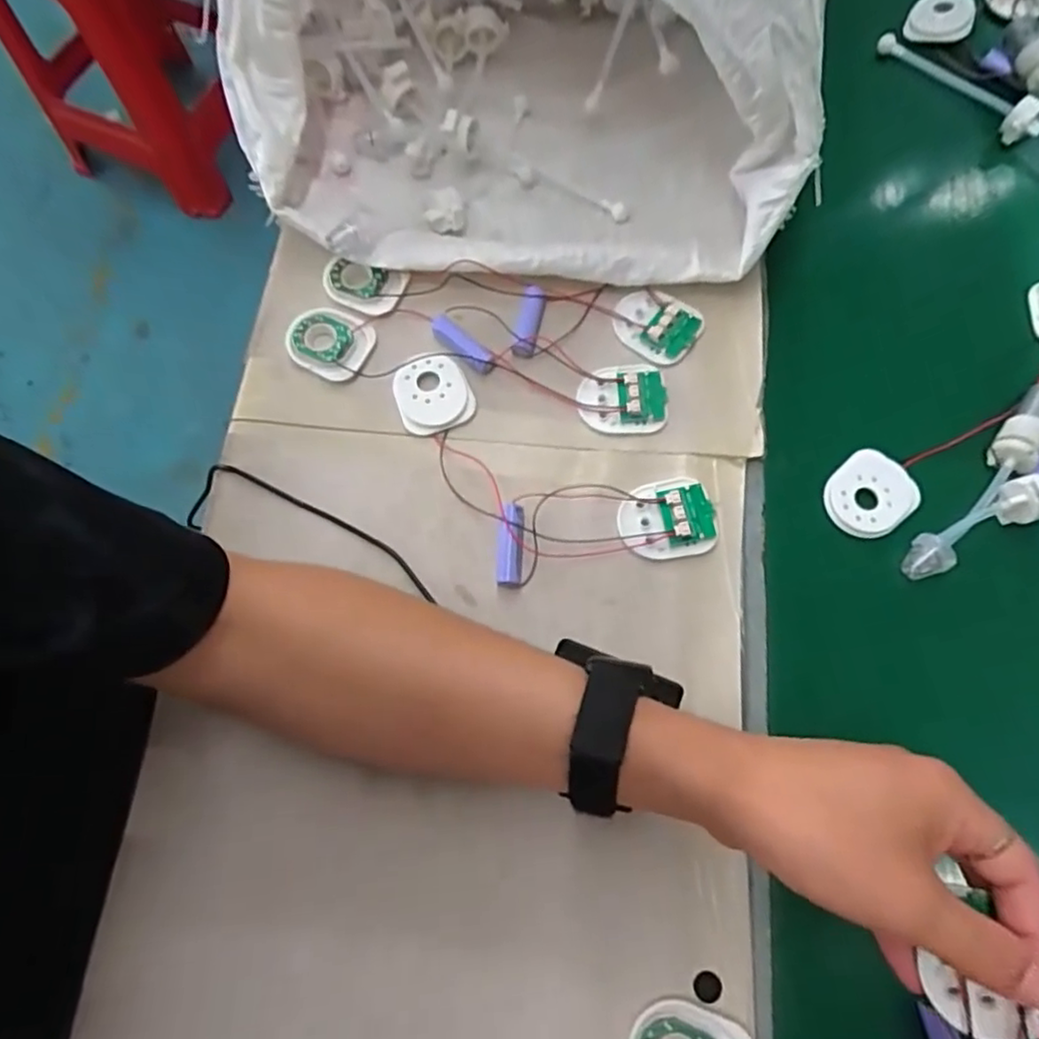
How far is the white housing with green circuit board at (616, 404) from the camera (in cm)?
42.2
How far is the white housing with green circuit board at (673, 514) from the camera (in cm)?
39.4
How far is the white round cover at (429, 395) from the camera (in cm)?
42.7
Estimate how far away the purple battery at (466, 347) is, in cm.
44.0
